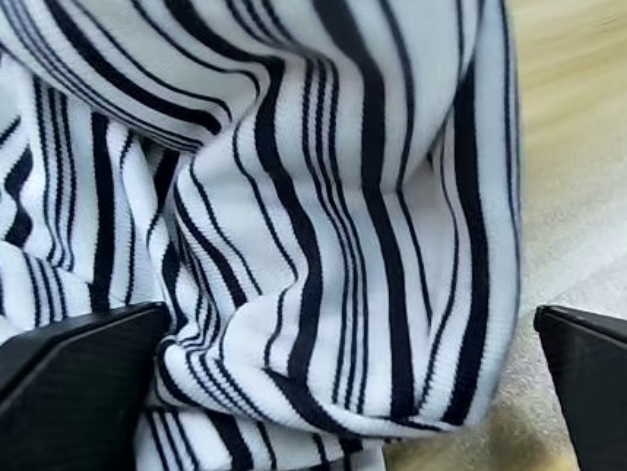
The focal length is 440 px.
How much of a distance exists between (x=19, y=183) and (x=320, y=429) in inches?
3.62

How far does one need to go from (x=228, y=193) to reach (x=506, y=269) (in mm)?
57

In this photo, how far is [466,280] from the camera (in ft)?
0.27

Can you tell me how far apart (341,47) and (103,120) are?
0.07m

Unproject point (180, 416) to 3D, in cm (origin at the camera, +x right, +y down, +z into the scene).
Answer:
(-2.6, 3.6, 8.7)

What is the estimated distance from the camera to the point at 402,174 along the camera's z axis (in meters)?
0.08

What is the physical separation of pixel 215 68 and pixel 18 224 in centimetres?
6.6

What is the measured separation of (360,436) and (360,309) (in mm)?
24

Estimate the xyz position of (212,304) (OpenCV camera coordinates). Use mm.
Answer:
(-22, 15, 99)

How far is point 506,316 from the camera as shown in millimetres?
80

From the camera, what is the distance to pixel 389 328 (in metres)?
0.08

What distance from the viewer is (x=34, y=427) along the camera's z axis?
0.06 meters

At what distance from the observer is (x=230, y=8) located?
0.235 feet

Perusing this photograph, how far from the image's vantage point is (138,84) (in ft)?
0.31

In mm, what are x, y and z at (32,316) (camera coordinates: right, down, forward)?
(-63, 19, 106)

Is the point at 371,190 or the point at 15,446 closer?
the point at 15,446

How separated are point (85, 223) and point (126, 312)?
4.1 cm

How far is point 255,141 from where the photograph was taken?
87 mm

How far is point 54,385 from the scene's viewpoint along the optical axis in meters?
0.07

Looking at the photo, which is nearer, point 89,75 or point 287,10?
point 287,10
